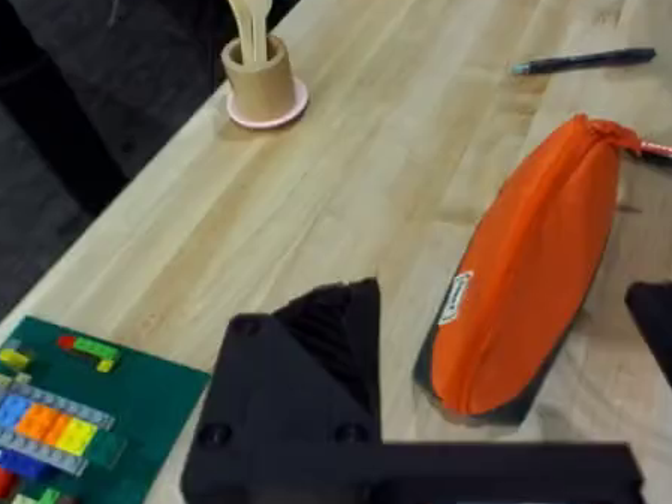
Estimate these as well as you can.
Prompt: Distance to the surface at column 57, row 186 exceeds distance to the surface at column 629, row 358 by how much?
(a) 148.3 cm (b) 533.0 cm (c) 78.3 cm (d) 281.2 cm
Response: (a)

